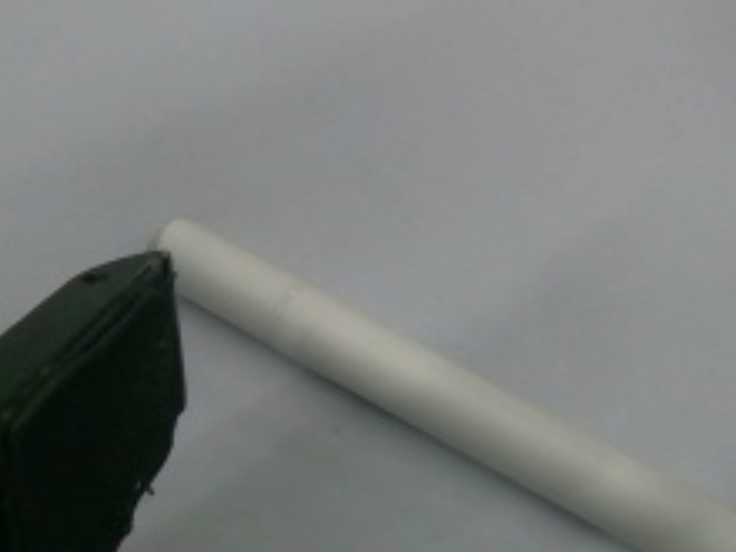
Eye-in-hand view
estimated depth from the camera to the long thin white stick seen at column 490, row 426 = 12.0cm
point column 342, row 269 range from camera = 14.5cm
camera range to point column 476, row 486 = 12.6cm
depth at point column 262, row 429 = 13.0cm
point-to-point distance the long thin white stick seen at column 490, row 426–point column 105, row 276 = 6.6cm
